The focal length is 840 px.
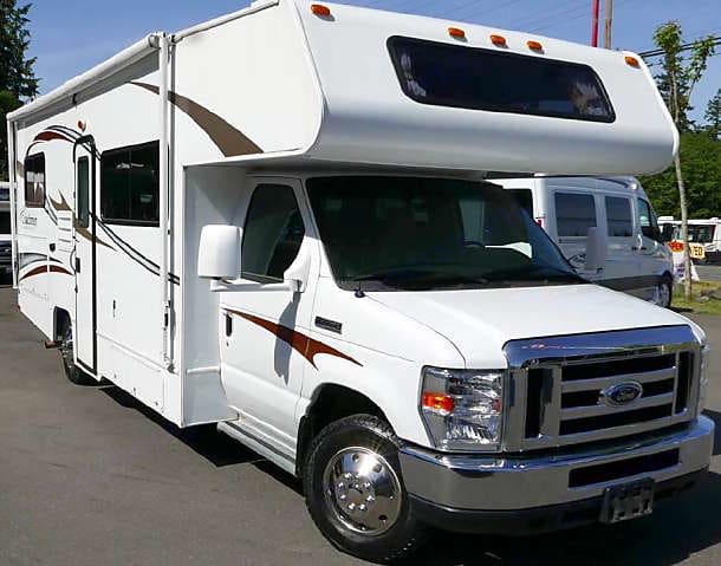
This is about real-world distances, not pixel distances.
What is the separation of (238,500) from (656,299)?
1164cm

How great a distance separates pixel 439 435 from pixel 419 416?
0.42 feet

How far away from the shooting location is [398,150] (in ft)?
14.3

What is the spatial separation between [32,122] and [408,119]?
6.31 metres

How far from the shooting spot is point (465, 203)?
542 cm

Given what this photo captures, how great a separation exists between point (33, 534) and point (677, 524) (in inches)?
148

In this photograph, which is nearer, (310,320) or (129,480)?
(310,320)

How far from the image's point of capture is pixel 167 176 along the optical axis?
5.59 m

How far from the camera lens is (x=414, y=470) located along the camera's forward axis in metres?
3.93

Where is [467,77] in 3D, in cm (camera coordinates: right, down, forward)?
(60, -116, 474)

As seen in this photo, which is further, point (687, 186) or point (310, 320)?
point (687, 186)

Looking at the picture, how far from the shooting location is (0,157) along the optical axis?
114 ft

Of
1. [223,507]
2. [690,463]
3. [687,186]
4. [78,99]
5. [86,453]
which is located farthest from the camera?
[687,186]

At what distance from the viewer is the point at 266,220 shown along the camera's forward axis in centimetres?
527

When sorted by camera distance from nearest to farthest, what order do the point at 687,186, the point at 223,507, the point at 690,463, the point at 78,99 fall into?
the point at 690,463 → the point at 223,507 → the point at 78,99 → the point at 687,186

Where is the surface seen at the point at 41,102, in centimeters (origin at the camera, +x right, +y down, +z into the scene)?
(-321, -182, 845)

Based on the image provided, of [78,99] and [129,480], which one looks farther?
[78,99]

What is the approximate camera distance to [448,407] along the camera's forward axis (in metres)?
3.84

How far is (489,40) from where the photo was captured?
195 inches

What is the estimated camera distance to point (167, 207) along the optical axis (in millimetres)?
5609

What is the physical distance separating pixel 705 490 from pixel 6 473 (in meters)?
4.72

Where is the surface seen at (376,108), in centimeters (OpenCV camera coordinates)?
(8, -88, 421)

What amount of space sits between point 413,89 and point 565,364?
165 centimetres
